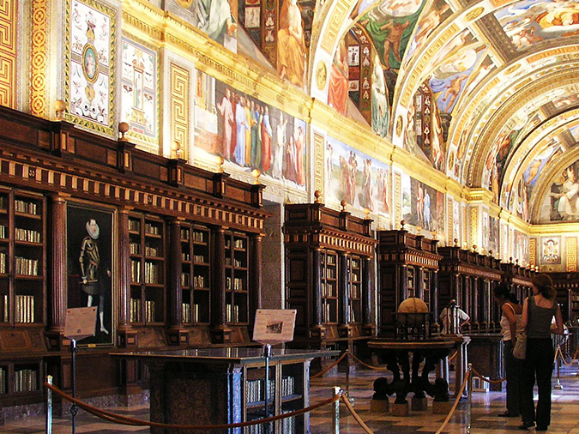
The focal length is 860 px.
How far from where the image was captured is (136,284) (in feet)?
44.6

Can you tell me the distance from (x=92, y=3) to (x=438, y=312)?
2077 centimetres

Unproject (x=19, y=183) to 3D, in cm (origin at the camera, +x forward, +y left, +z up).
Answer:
(1094, 338, 41)

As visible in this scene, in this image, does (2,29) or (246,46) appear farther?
(246,46)

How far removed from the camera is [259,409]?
25.3 feet

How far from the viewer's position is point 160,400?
24.8 ft

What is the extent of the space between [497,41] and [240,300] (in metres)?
16.9

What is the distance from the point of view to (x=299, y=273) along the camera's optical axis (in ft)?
63.8

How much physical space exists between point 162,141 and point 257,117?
12.8 ft

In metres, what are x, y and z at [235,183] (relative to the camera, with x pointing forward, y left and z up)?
(16.46, 1.03, 0.65)

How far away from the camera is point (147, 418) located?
37.3 feet

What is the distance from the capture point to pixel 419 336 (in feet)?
41.6

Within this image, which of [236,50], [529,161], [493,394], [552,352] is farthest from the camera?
[529,161]

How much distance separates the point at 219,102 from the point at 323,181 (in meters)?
5.38

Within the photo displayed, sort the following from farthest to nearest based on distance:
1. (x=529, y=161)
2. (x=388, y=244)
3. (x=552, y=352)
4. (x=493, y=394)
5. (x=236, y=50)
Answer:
(x=529, y=161)
(x=388, y=244)
(x=236, y=50)
(x=493, y=394)
(x=552, y=352)

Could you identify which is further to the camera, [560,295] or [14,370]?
[560,295]

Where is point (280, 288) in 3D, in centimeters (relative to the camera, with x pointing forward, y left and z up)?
(1921, 19, -160)

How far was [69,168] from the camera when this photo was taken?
1174 cm

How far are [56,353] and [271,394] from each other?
429 cm

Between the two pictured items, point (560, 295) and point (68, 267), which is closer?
point (68, 267)

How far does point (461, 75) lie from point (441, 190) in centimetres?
456

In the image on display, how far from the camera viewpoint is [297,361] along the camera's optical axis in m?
8.08

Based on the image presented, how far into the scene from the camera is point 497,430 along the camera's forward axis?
10.3m
